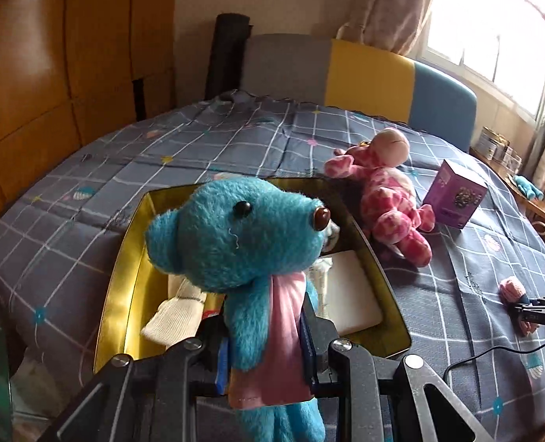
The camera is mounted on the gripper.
In camera coordinates, the purple carton seen at (455, 196) has a depth of three hundred sixty-six millimetres.
From the lens, the gold box seen at (117, 283) is about two hundred thirteen millimetres away.
In this image, the depth of point (151, 244) is roughly eighty-six millimetres.
The camera is separated from point (299, 92) by nine hundred twenty-two millimetres.
